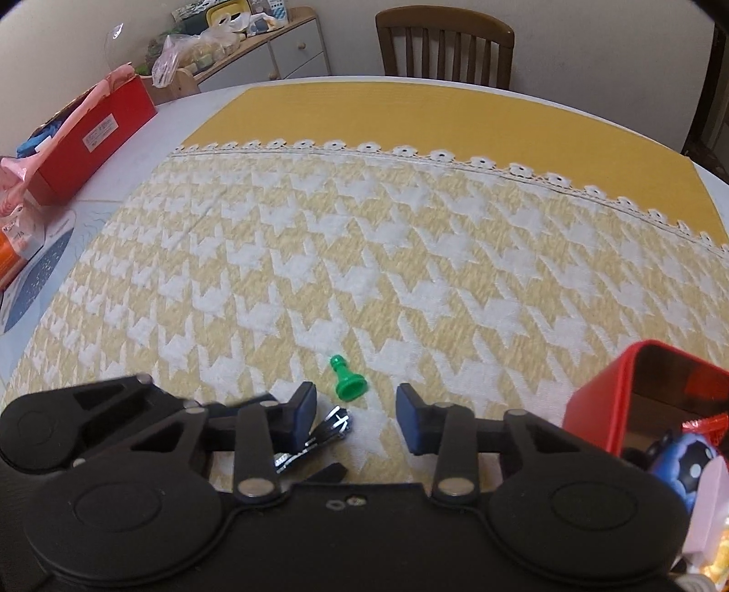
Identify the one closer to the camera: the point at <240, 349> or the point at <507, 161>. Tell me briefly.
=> The point at <240, 349>, it seems.
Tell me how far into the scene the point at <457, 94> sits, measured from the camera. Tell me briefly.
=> 0.333 meters, roughly.
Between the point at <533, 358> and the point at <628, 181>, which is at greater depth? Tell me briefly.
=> My answer is the point at <628, 181>.
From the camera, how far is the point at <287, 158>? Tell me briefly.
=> Maybe 0.304 meters.
